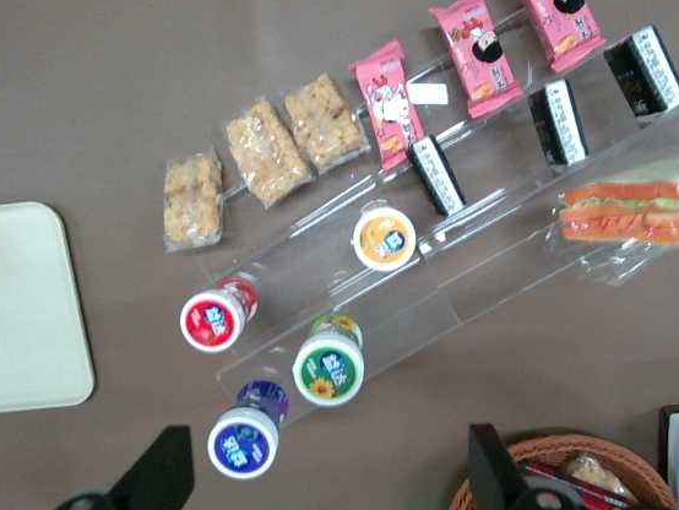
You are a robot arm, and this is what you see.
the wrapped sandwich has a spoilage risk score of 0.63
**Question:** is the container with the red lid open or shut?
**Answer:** shut

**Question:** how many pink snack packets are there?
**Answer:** three

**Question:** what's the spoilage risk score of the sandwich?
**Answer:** 0.63

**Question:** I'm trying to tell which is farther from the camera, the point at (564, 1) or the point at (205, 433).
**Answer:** the point at (205, 433)

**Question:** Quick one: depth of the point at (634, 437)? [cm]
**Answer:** about 59.3 cm

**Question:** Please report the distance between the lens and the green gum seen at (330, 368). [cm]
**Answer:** about 36.7 cm

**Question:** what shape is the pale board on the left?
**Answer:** it's a rectangle with rounded corners.

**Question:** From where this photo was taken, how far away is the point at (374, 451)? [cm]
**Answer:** about 62.1 cm

